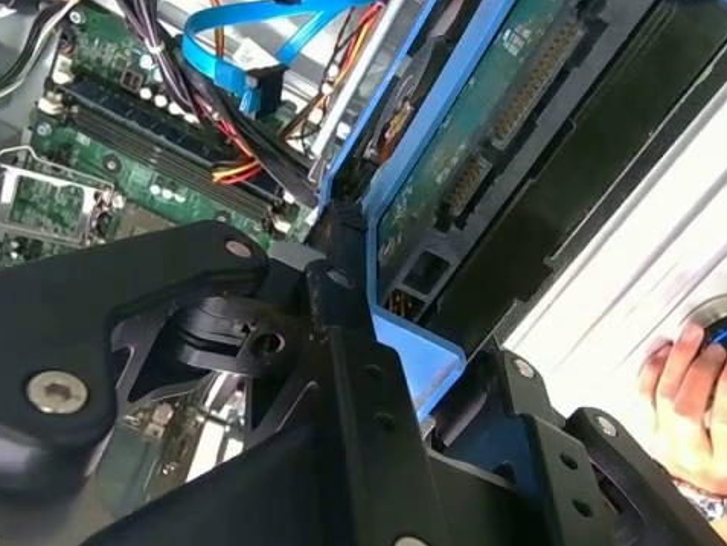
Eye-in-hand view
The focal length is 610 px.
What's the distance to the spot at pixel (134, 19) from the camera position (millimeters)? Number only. 277
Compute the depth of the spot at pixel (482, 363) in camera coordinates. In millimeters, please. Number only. 128
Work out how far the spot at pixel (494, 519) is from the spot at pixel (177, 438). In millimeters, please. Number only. 395
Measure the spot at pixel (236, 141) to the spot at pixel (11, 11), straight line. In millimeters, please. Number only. 113
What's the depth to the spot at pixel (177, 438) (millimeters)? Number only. 434
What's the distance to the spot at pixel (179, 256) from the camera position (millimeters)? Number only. 99
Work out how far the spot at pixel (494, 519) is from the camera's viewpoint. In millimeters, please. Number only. 81
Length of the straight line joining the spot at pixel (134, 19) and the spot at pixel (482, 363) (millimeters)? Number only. 238
